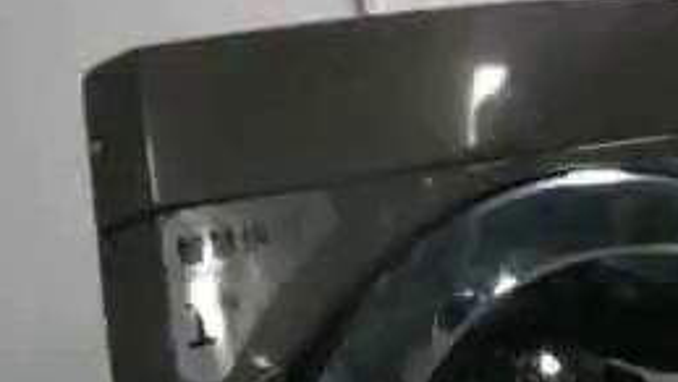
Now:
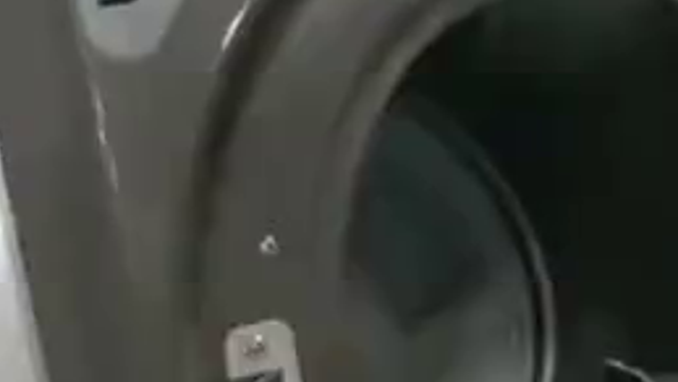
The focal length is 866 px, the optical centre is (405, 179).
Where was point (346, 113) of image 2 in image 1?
out of view
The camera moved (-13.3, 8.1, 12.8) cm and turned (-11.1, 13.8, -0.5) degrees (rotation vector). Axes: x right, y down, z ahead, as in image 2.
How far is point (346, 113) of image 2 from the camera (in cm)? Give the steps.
Match in image 1: out of view, so can't triangulate
Depth ≈ 45.1 cm
